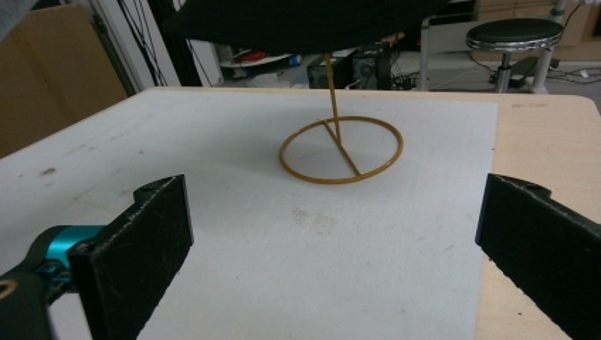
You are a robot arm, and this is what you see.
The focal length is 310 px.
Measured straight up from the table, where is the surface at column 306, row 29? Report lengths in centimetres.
16.0cm.
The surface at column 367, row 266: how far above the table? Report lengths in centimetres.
0.0cm.
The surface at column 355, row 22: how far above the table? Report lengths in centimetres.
15.9cm.
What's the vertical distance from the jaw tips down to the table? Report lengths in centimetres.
13.4cm.
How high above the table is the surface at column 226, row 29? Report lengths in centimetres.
16.9cm.
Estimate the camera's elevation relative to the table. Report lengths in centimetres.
20.4cm.
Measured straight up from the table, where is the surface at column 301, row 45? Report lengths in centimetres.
15.0cm.
